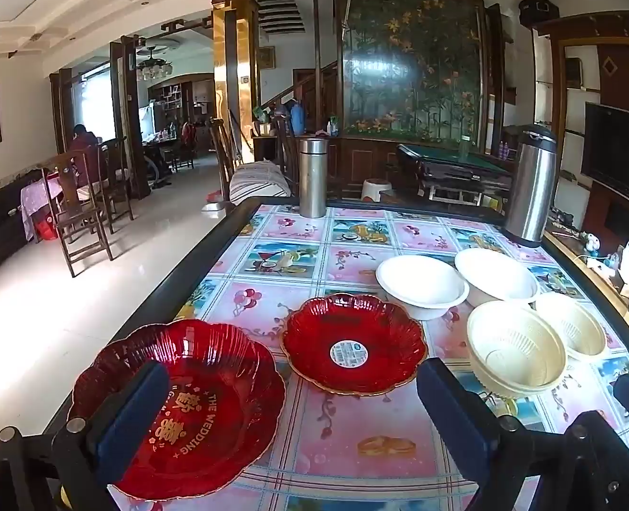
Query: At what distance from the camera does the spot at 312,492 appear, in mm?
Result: about 176 mm
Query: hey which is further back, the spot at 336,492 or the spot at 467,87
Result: the spot at 467,87
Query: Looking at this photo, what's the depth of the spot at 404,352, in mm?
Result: about 311 mm
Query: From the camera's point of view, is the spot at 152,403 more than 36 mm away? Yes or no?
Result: yes
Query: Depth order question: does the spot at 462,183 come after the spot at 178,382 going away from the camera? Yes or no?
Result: yes
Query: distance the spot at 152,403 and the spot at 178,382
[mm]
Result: about 221 mm
